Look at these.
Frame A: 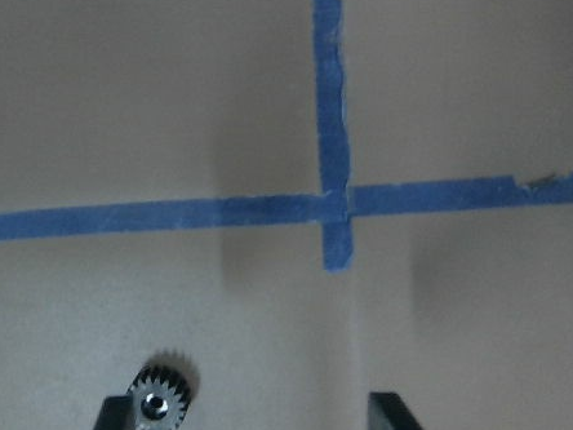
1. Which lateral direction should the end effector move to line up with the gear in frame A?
Left.
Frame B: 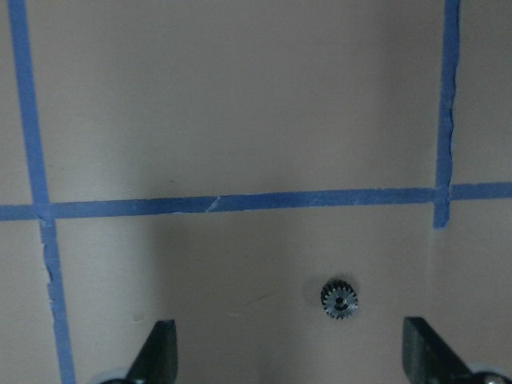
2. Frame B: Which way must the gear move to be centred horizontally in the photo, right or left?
Left.
